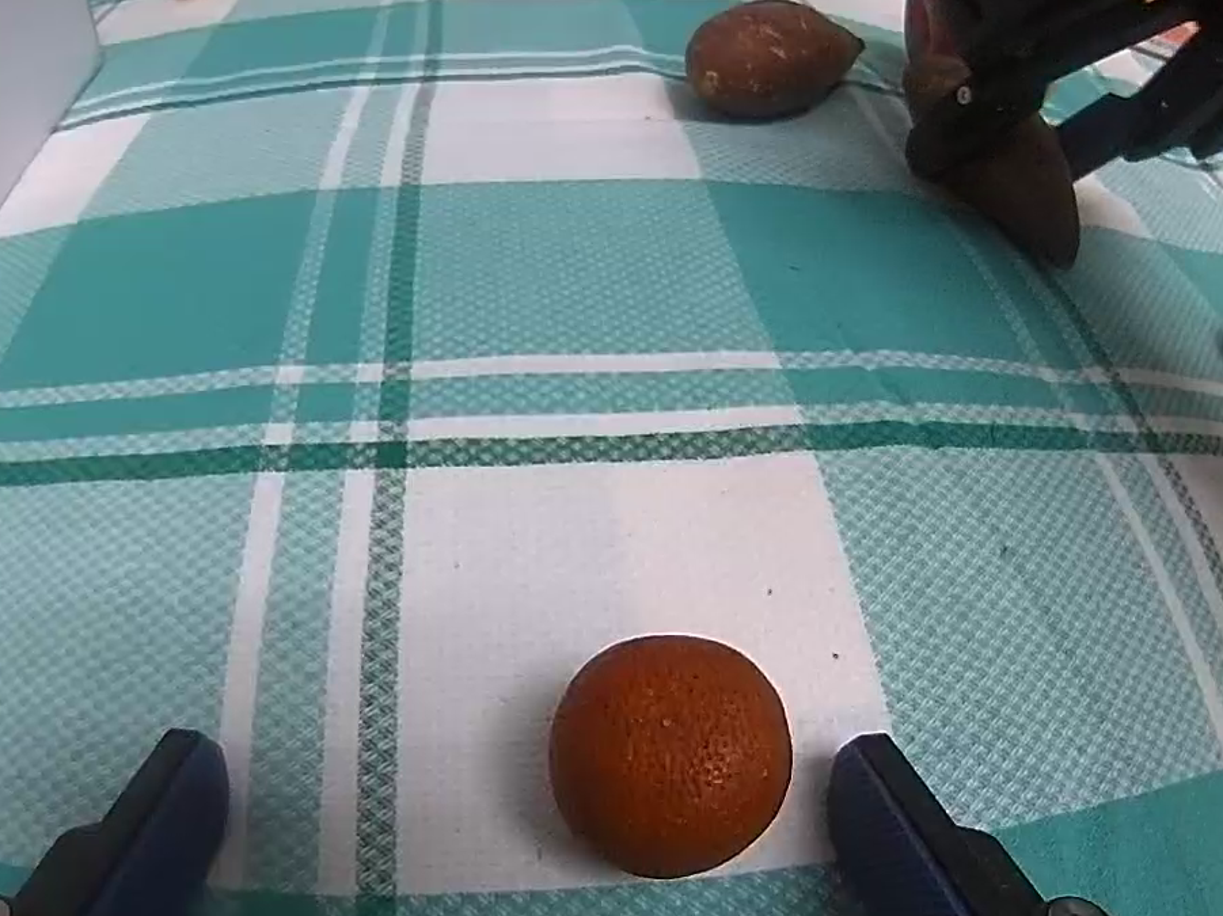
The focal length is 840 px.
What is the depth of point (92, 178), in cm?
22.7
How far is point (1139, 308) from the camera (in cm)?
19.1
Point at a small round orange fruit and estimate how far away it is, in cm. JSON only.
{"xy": [665, 737], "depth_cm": 9.6}
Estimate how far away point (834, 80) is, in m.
0.241
